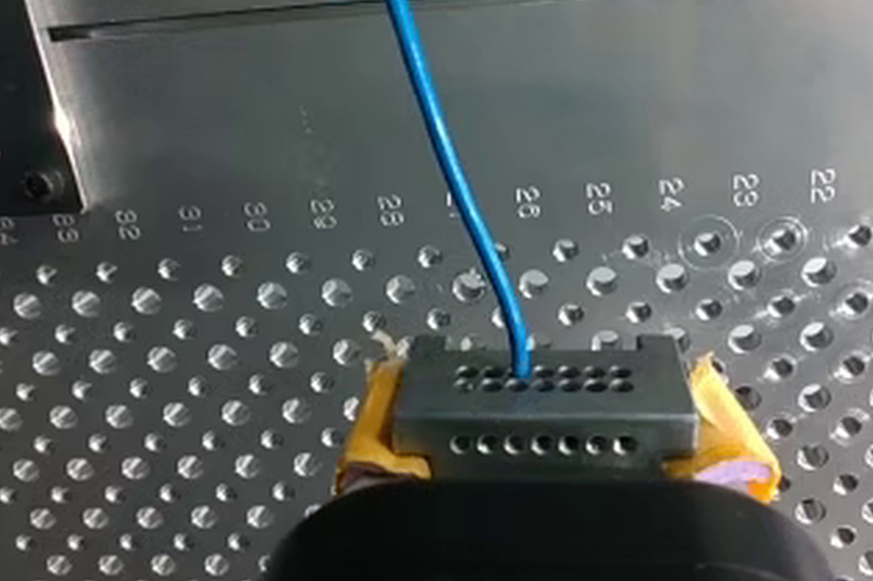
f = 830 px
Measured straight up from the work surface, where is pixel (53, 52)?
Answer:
0.0 cm
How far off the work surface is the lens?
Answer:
22.6 cm
